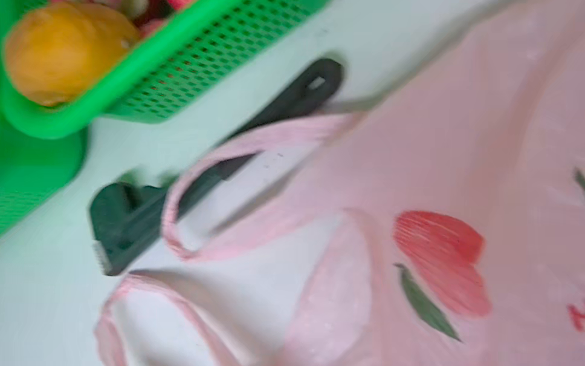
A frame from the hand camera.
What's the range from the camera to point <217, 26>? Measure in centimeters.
Looks like 23.6 centimeters.

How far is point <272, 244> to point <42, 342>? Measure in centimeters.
Roughly 23.3 centimeters.

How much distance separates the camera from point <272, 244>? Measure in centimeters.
Roughly 26.8 centimeters.

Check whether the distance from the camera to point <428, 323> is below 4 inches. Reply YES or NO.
NO

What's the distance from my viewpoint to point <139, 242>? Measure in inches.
Roughly 11.8 inches from the viewpoint.

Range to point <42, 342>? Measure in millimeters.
Around 347 millimeters.

